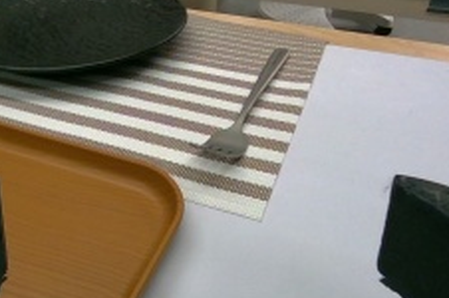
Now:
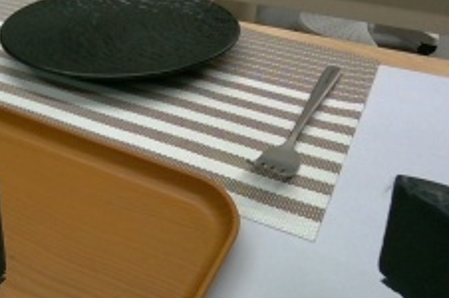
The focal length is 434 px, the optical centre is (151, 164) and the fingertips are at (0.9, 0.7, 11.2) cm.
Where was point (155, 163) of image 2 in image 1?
[102, 154]
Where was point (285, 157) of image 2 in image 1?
[232, 140]
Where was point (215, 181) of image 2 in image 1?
[162, 167]
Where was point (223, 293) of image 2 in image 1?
[168, 278]
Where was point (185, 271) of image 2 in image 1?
[130, 259]
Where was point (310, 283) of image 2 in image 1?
[257, 261]
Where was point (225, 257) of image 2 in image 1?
[169, 242]
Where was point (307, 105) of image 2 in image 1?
[254, 87]
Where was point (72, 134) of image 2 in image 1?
[18, 130]
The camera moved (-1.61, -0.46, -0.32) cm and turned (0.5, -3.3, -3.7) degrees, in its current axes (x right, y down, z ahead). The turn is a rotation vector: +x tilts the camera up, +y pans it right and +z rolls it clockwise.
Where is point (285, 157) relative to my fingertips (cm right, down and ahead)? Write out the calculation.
Same point in image 1: (232, 140)
Lens distortion: small
With the camera's turn undone = (232, 140) rotated by (-0.5, 3.3, 3.7) degrees = (259, 150)
Shift in x = 259 - 285 = -26 px
Pixels from centre = 259 - 151 = 108 px
Depth = (focal length * move right - pixels from centre * move ahead) / shift = (434 * (-1.61) - 108 * (-0.32)) / (-26) = (-698.74 - (-34.56)) / (-26) = -664.18 / (-26) = 25.5 cm
Right of the camera = (x - centre x) * depth / focal length = (285 - 151) * 25.5 / 434 = 7.9 cm
Down from the camera = (y - centre y) * depth / focal length = (157 - 164) * 25.5 / 434 = -0.4 cm
From the fingertips = (right, down, depth) - fingertips = (7.9, -0.4, 25.5) - (0.9, 0.7, 11.2) = (7.0, -1.1, 14.3) cm
Between the fingers? no
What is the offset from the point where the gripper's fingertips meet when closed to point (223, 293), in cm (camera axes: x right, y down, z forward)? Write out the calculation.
Same point in image 1: (168, 278)
Lens distortion: small
With the camera's turn undone = (168, 278) rotated by (-0.5, 3.3, 3.7) degrees = (186, 284)
Shift in x = 186 - 223 = -37 px
Pixels from centre = 186 - 151 = 35 px
Depth = (focal length * move right - pixels from centre * move ahead) / shift = (434 * (-1.61) - 35 * (-0.32)) / (-37) = (-698.74 - (-11.2)) / (-37) = -687.54 / (-37) = 18.6 cm
Right of the camera = (x - centre x) * depth / focal length = (223 - 151) * 18.6 / 434 = 3.1 cm
Down from the camera = (y - centre y) * depth / focal length = (293 - 164) * 18.6 / 434 = 5.5 cm
From the fingertips = (right, down, depth) - fingertips = (3.1, 5.5, 18.6) - (0.9, 0.7, 11.2) = (2.2, 4.8, 7.4) cm
Between the fingers? no
